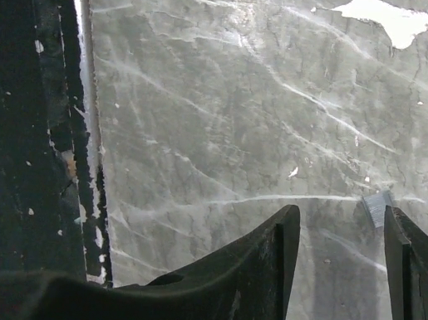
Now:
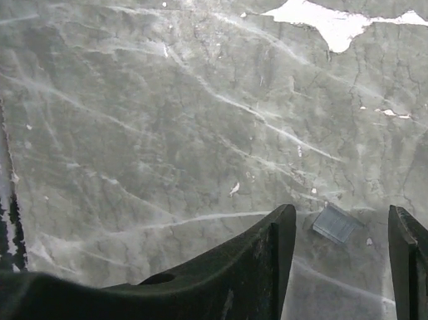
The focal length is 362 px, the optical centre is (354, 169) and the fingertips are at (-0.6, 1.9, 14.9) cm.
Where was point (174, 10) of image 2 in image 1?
[251, 3]
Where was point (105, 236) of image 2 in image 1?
[174, 208]
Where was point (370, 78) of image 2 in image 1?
out of view
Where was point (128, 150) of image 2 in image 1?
[200, 131]
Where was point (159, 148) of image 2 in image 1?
[227, 131]
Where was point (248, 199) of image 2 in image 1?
[305, 183]
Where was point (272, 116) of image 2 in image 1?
[333, 106]
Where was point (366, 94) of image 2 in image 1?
[425, 90]
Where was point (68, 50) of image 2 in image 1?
[155, 38]
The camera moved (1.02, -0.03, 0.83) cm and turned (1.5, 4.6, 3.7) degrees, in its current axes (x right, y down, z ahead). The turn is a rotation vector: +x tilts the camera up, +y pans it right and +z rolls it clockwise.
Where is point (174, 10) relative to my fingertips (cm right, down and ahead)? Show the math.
Match in image 1: (251, 3)
Lens distortion: small
Corrected for the turn = (251, 3) rotated by (-1.5, -4.6, -3.7) degrees = (210, 18)
Shift in x = 210 - 174 = 36 px
Pixels from centre = 210 - 354 = -144 px
Depth = (focal length × move right - pixels from centre × move ahead) / shift = (362 × 1.02 - (-144) × 0.83) / 36 = (369.24 - (-119.52)) / 36 = 488.76 / 36 = 13.6 cm
Right of the camera = (x - centre x) × depth / focal length = (174 - 354) × 13.6 / 362 = -6.8 cm
Down from the camera = (y - centre y) × depth / focal length = (10 - 169) × 13.6 / 362 = -6.0 cm
From the fingertips = (right, down, depth) - fingertips = (-6.8, -6.0, 13.6) - (-0.6, 1.9, 14.9) = (-6.2, -7.9, -1.3) cm
Is that point where the fingertips would close? no
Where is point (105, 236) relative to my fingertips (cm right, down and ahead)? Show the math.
Match in image 1: (174, 208)
Lens distortion: small
Corrected for the turn = (174, 208) rotated by (-1.5, -4.6, -3.7) degrees = (139, 233)
Shift in x = 139 - 105 = 34 px
Pixels from centre = 139 - 354 = -215 px
Depth = (focal length × move right - pixels from centre × move ahead) / shift = (362 × 1.02 - (-215) × 0.83) / 34 = (369.24 - (-178.45)) / 34 = 547.69 / 34 = 16.1 cm
Right of the camera ≈ -11.3 cm
Down from the camera ≈ 3.0 cm
From the fingertips = (right, down, depth) - fingertips = (-11.3, 3.0, 16.1) - (-0.6, 1.9, 14.9) = (-10.7, 1.1, 1.2) cm
Is that point where the fingertips would close? no
